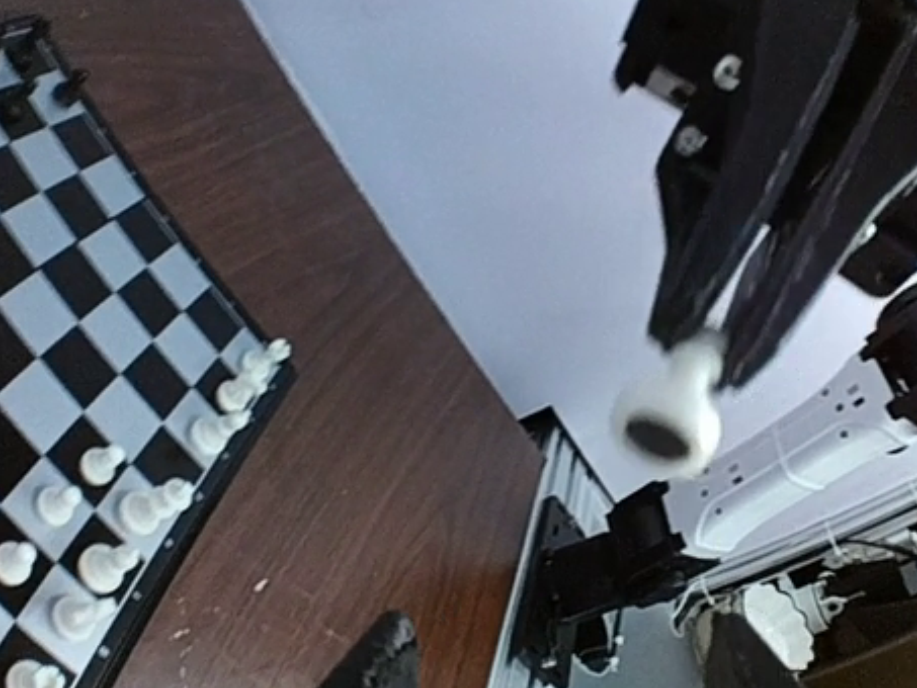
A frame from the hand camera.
1. Should you shift left or right to be lined up with the white pawn near [33, 682]?
(A) left (B) right
A
2. How far should you strafe to line up with the board near [63, 324]?
(A) right by 228 mm (B) left by 228 mm
B
3. On the wrist camera, does the arm need to shift up or down to be pointed dead at the white pawn near [33, 682]?
(A) down (B) up
A
4. Determine if the end effector, advanced 70 mm along its pointing direction, would still be short of the board near [63, 324].
(A) Yes (B) No
A
5. how far is the white pawn near [33, 682] in front of gripper along the direction its pointing
(A) 12 mm (B) 6 mm (C) 27 mm (D) 59 mm
C
